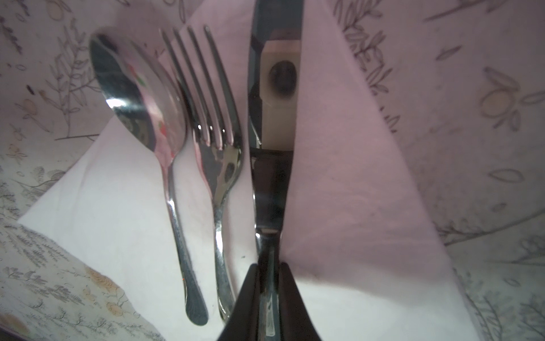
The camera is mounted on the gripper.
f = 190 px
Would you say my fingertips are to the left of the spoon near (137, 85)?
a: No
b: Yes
a: No
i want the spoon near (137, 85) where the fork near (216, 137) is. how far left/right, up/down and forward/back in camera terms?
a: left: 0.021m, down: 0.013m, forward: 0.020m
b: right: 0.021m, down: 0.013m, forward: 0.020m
b: right: 0.021m, down: 0.013m, forward: 0.020m
